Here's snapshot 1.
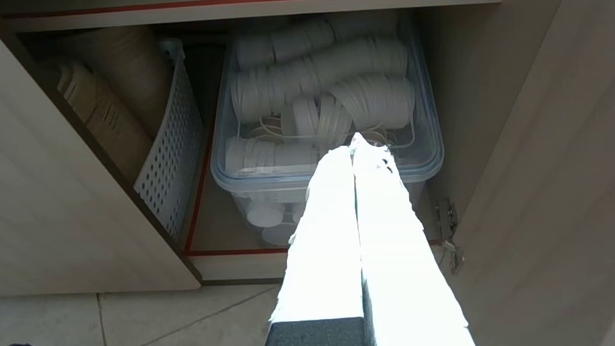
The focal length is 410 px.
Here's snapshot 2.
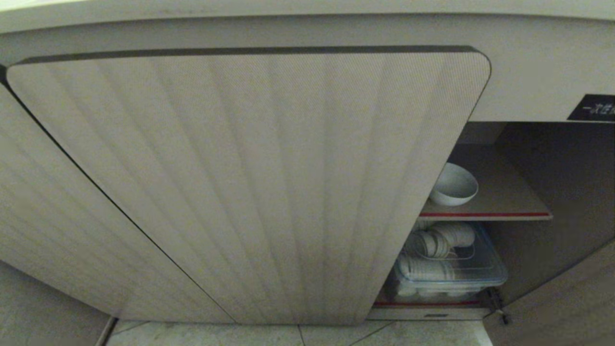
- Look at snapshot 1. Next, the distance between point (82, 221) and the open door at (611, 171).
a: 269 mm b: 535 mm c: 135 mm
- b
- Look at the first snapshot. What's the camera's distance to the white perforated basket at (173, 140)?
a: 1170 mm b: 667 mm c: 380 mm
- b
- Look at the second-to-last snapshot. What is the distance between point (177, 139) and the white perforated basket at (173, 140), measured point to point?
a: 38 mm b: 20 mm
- b
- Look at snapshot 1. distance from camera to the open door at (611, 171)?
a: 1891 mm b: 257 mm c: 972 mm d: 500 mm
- b
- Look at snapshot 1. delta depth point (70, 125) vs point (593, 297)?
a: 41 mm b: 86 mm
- b
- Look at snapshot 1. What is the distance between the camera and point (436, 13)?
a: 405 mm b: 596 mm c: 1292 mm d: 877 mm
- b
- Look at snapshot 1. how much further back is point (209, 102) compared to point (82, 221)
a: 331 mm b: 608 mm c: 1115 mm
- a
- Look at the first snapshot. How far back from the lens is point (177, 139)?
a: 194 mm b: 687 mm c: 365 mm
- b
